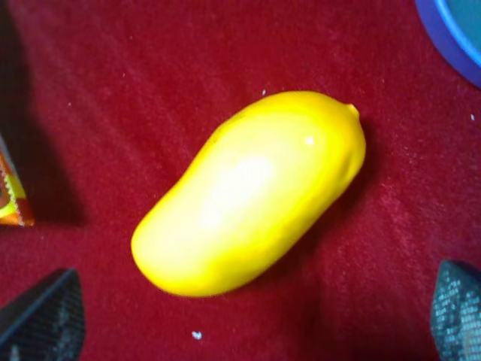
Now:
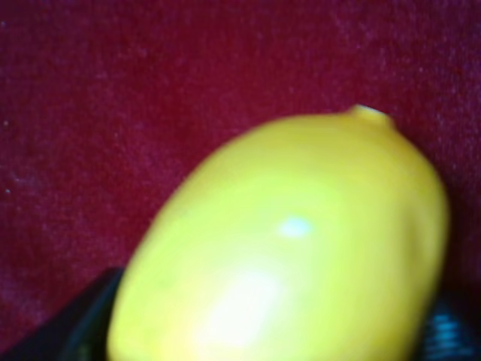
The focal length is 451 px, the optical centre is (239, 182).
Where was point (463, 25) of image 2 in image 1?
[381, 43]
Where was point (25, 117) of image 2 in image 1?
[141, 37]
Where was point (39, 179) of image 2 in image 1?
[141, 73]
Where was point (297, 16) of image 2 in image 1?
[299, 17]
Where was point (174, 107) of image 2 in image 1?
[222, 51]
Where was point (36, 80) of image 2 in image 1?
[152, 18]
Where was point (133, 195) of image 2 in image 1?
[190, 93]
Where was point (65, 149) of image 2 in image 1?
[159, 60]
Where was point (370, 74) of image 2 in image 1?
[328, 57]
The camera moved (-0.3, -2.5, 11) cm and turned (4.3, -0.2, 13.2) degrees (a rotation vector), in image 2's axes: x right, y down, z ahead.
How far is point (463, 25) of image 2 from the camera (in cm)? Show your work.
Match in image 1: (381, 43)
Lens distortion: small
Without the rotation = (381, 43) rotated by (-4.3, 0.2, -13.2) degrees = (349, 51)
Parallax in x = 349 - 463 = -114 px
Pixels from centre = 349 - 239 = 110 px
Depth = (focal length * move right - pixels from centre * move ahead) / parallax = (451 * (-0.3) - 110 * 11) / (-114) = (-135.3 - 1210) / (-114) = -1345.3 / (-114) = 11.8 cm
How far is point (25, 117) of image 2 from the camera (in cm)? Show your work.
Match in image 1: (141, 37)
Lens distortion: small
Without the rotation = (141, 37) rotated by (-4.3, 0.2, -13.2) degrees = (118, 99)
Parallax in x = 118 - 25 = 93 px
Pixels from centre = 118 - 239 = -121 px
Depth = (focal length * move right - pixels from centre * move ahead) / parallax = (451 * (-0.3) - (-121) * 11) / 93 = (-135.3 - (-1331)) / 93 = 1195.7 / 93 = 12.9 cm
